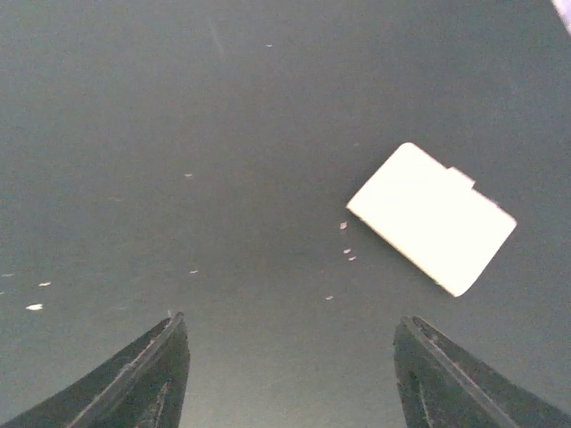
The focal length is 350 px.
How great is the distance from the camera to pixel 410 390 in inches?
3.34

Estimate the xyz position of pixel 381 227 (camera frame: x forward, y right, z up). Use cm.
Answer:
(26.9, 7.7, -1.0)

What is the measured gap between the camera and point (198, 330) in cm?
25.7

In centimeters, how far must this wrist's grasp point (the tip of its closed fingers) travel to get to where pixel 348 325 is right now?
17.4

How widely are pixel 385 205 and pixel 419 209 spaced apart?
0.085ft

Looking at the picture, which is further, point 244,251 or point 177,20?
point 177,20

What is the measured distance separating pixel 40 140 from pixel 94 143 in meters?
0.051

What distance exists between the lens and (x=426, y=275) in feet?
0.877

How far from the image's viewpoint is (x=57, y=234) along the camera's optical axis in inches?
11.17

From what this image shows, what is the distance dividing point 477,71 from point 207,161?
10.61 inches

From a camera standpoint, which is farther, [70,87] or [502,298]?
[70,87]

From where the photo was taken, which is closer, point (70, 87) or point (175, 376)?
point (175, 376)

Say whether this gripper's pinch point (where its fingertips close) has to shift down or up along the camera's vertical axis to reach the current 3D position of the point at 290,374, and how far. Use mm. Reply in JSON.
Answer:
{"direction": "down", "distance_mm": 79}

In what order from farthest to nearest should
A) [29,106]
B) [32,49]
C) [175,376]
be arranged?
1. [32,49]
2. [29,106]
3. [175,376]

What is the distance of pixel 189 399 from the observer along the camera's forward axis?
0.242m

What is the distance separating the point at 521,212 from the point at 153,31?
0.386 meters

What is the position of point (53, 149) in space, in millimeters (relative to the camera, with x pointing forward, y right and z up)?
(311, -205, 59)

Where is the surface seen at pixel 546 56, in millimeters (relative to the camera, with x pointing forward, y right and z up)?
(336, 257, 154)

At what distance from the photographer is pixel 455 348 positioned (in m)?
0.072

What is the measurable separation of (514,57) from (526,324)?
25.2cm

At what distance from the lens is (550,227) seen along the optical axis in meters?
0.277

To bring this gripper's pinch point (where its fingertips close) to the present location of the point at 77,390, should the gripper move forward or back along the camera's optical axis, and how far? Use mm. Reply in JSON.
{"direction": "back", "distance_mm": 38}

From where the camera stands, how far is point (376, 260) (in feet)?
0.891

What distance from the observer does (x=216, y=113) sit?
321 millimetres

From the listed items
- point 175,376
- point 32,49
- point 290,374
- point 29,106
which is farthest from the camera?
point 32,49

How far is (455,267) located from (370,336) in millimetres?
81

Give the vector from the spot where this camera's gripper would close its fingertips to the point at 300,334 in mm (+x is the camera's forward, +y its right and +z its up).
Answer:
(159, 11, -54)
